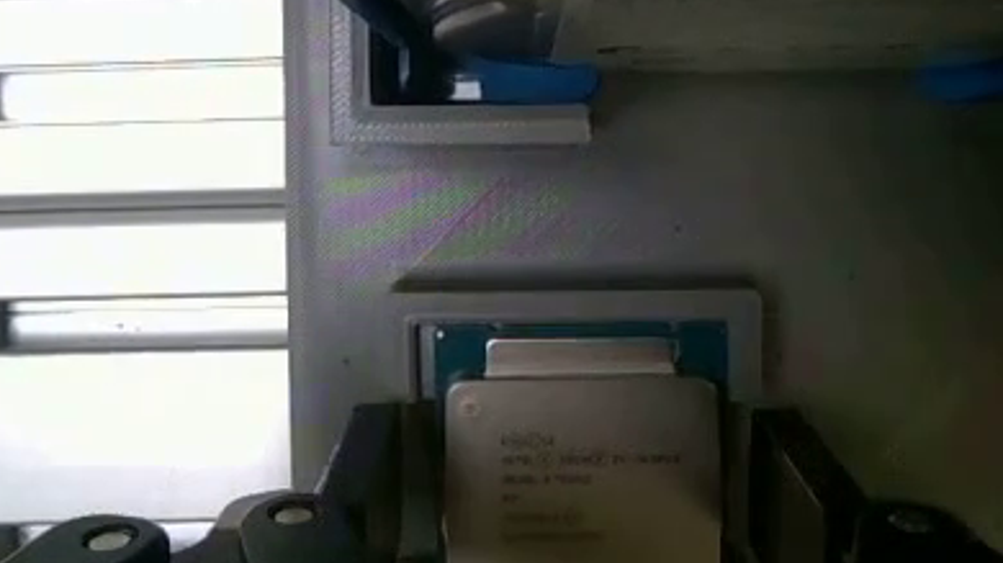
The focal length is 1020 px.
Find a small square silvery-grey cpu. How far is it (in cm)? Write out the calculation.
Pixel: (582, 482)
Opposite edges: (445, 501), (717, 496)
Span in the image = √((717 - 445)² + (501 - 496)²) = 272 px
True span ≈ 4.1 cm
Distance = focal length · true span / span in the image = 1020 · 4.1 / 272 = 15.4 cm
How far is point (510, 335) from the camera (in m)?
0.156
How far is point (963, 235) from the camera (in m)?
0.163
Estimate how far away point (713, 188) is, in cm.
16.4
